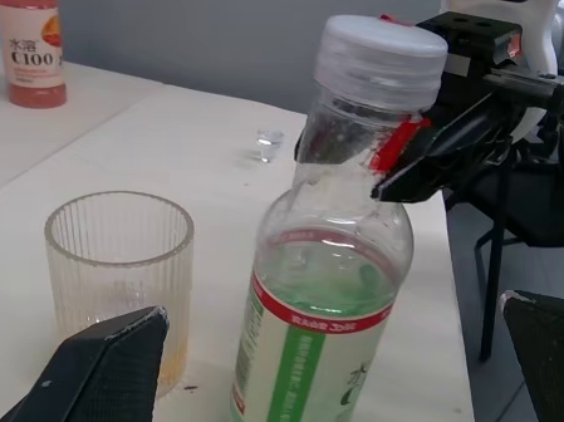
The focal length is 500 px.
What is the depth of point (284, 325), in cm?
18.9
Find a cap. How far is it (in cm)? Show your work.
Position in the image: (378, 63)
Edges: (319, 49), (440, 77)
Span in pixels = √((440 − 319)² + (77 − 49)²) = 124 px
True span ≈ 3.8 cm
Distance = focal length × true span / span in pixels = 500 × 3.8 / 124 = 15.3 cm
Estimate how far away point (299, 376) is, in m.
0.198
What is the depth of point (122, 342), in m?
0.078
